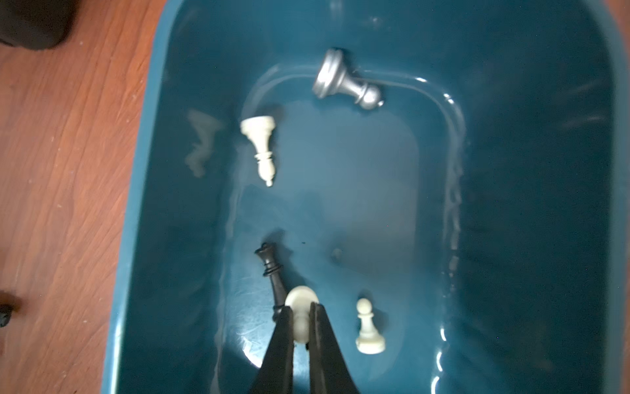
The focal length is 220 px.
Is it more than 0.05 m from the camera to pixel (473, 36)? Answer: yes
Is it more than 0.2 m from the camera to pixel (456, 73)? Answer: no
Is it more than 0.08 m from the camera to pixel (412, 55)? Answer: yes
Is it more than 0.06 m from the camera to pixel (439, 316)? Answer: yes
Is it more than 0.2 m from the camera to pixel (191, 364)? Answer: no
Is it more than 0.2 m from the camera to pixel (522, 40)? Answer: no
